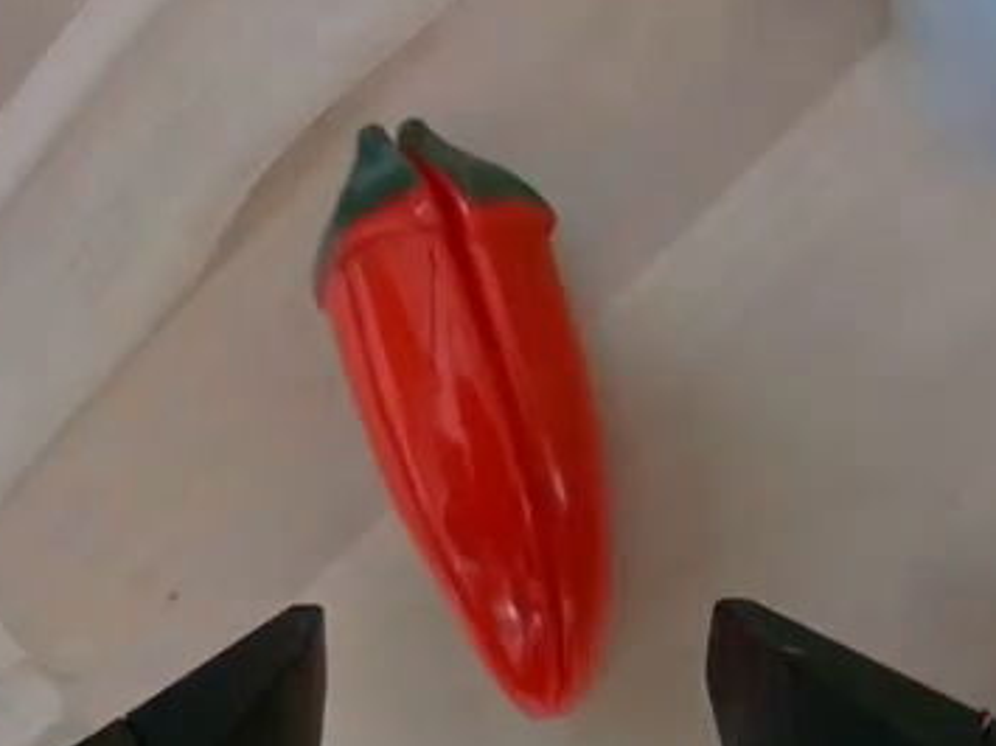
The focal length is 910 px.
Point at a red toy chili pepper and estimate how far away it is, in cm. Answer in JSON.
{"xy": [436, 279], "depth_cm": 11.0}
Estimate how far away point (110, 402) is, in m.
0.147
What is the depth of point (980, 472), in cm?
12.2
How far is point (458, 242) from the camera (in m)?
0.110
